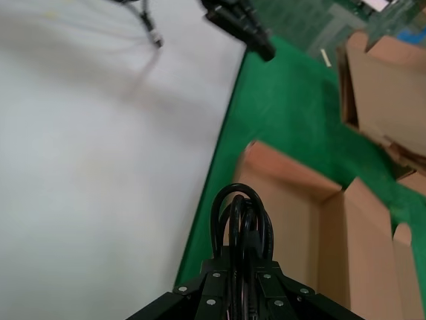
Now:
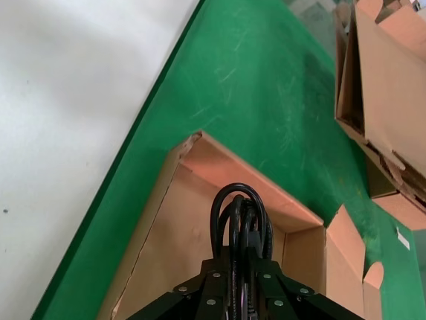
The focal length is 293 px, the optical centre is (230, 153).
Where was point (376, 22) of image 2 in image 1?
[365, 52]
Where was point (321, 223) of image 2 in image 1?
[340, 188]
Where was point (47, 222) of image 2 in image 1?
[184, 196]
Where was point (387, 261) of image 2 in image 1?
[418, 227]
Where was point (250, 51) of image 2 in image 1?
[279, 90]
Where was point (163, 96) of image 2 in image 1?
[230, 127]
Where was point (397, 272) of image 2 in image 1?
out of view
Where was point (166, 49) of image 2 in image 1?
[225, 100]
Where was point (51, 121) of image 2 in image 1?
[175, 148]
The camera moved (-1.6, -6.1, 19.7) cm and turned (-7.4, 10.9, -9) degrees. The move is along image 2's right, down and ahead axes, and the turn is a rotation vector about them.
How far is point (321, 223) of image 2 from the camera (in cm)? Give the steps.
In image 1: (340, 188)
Lens distortion: small
Corrected for the turn = (340, 188) rotated by (7.4, -10.9, 9) degrees = (276, 161)
Disparity in y = 161 − 223 = -62 px
Pixels from centre = 161 − 153 = 8 px
Depth = (focal length × move down − pixels from centre × move ahead) ÷ disparity = (293 × (-6.1) − 8 × 19.7) ÷ (-62) = (-1787.3 − 157.6) ÷ (-62) = -1944.9 ÷ (-62) = 31.4 cm
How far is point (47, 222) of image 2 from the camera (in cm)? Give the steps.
In image 1: (184, 196)
Lens distortion: small
Corrected for the turn = (184, 196) rotated by (7.4, -10.9, 9) degrees = (122, 147)
Disparity in x = 122 − 47 = 75 px
Pixels from centre = 122 − 230 = -108 px
Depth = (focal length × move right − pixels from centre × move ahead) ÷ disparity = (293 × (-1.6) − (-108) × 19.7) ÷ 75 = (-468.8 − (-2127.6)) ÷ 75 = 1658.8 ÷ 75 = 22.1 cm
